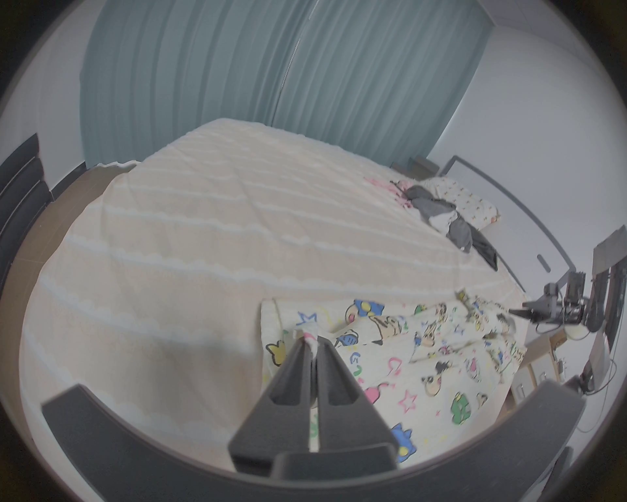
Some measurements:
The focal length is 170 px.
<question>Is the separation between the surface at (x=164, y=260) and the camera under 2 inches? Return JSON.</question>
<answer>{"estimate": false}</answer>
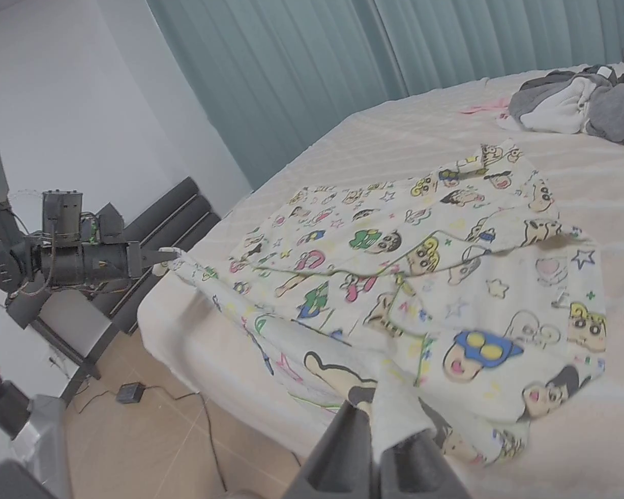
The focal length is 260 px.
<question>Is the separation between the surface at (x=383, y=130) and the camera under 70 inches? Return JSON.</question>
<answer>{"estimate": true}</answer>
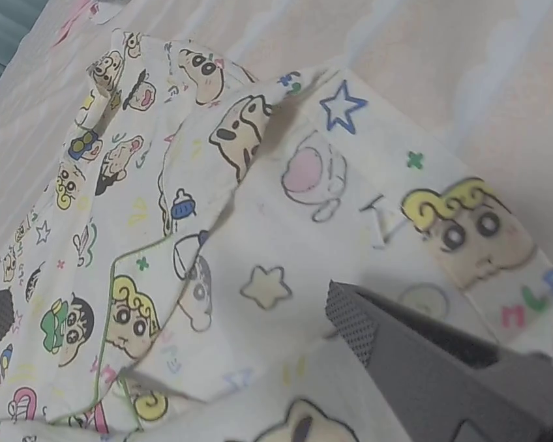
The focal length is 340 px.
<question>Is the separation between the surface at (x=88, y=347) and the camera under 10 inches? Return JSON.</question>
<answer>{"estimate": true}</answer>
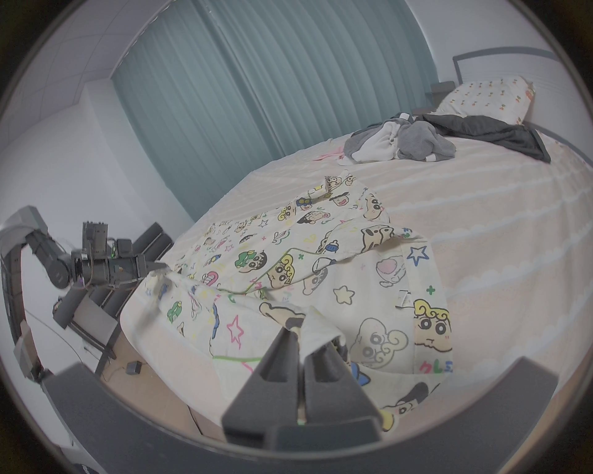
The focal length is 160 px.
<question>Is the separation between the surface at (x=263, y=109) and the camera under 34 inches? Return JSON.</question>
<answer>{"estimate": false}</answer>
